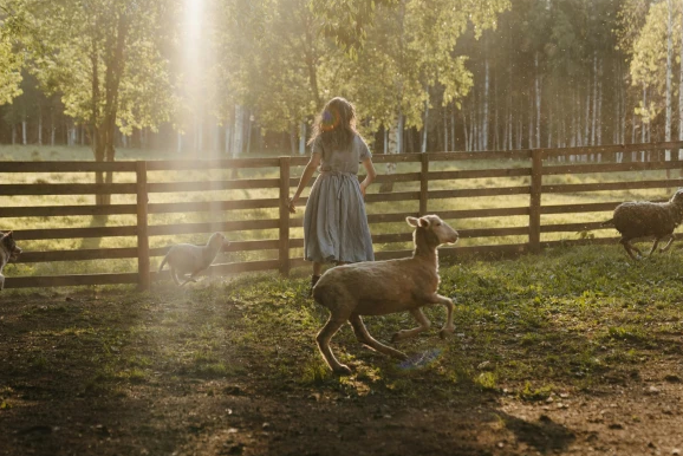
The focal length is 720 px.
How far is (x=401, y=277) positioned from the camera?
6.05 meters

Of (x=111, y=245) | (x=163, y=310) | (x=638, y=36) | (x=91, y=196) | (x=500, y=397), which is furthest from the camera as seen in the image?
(x=638, y=36)

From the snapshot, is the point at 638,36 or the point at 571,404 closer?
the point at 571,404

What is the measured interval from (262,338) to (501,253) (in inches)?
244

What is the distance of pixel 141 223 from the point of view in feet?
33.8

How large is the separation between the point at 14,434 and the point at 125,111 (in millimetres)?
18876

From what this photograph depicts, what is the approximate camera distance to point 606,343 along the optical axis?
6.77 metres

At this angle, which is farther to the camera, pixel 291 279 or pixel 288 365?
pixel 291 279

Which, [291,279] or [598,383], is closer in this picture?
[598,383]

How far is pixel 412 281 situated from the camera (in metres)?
6.11

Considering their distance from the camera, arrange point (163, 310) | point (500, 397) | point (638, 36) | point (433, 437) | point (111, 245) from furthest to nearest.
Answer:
point (638, 36), point (111, 245), point (163, 310), point (500, 397), point (433, 437)

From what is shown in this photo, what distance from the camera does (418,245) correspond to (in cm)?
636

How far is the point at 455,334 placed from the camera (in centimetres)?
719

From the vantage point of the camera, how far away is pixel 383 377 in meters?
5.77

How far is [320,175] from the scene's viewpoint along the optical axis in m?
8.34

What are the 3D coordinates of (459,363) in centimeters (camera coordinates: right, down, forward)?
(100, 115, 618)

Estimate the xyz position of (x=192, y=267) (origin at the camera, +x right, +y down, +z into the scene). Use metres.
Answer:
(-2.17, 0.57, 10.58)

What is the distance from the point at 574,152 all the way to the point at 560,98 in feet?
126

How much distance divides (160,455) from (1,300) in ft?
21.1

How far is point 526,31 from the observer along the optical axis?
48309 mm

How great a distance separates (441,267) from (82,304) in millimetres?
5372

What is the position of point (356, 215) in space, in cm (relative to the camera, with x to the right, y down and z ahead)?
(17, -14, 826)

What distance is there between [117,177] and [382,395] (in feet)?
83.9
